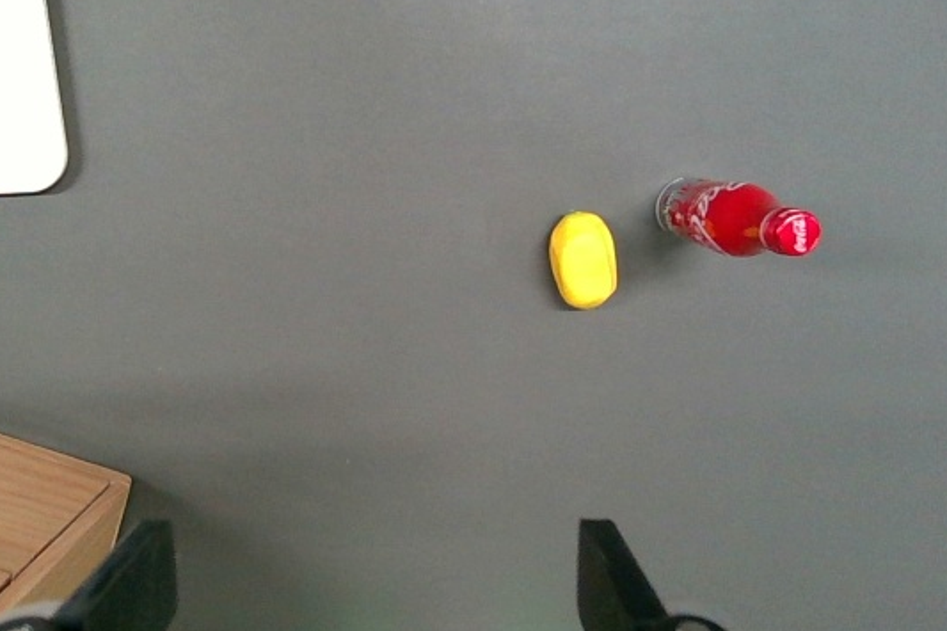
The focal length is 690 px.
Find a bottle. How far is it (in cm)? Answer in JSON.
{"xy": [732, 217], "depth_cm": 45.0}
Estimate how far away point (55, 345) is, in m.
0.603
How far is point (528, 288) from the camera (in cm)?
59.5
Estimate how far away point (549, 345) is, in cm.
60.6
